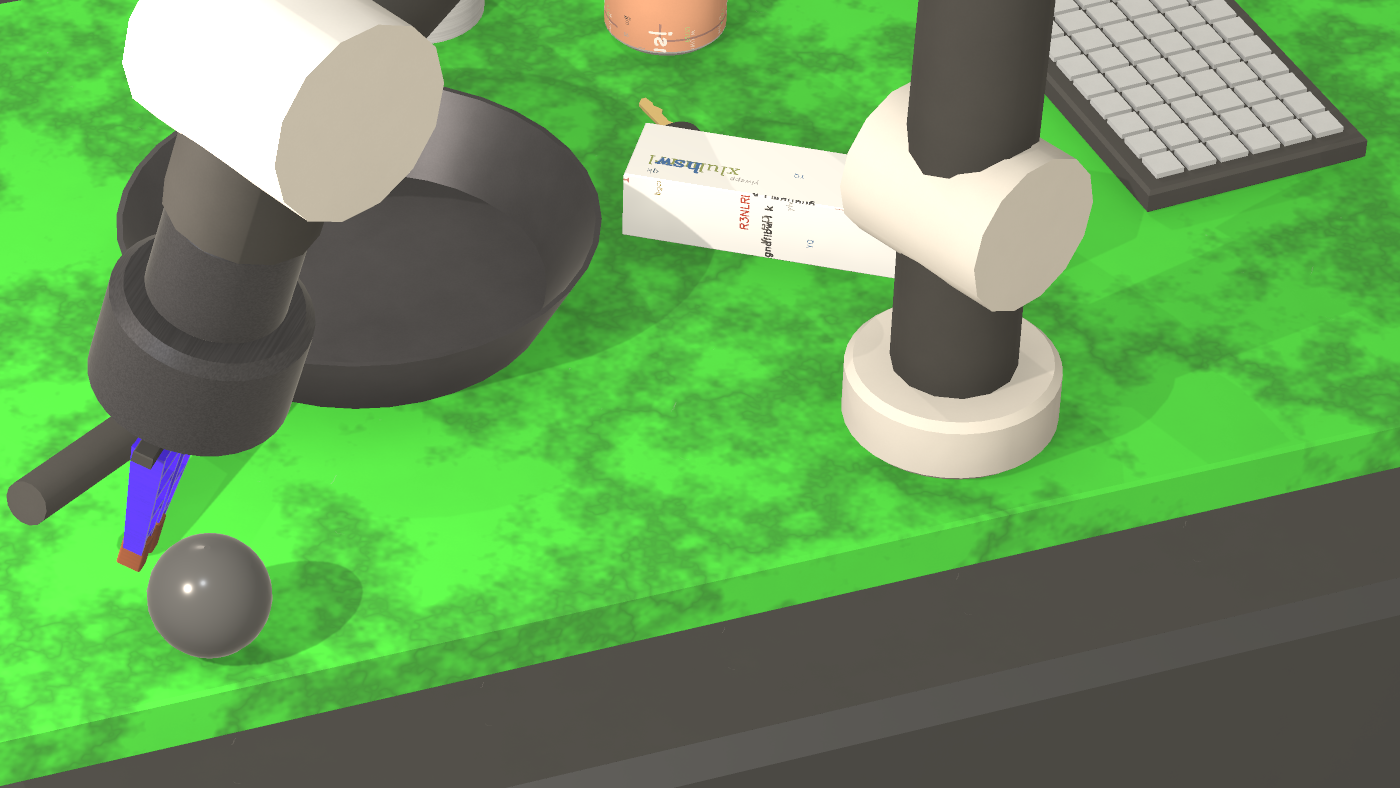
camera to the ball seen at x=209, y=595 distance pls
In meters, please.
2.16
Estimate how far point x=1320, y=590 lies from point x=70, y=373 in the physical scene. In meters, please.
1.10
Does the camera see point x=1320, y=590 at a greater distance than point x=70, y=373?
yep
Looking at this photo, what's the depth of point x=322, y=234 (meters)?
2.45
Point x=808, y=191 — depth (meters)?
2.43
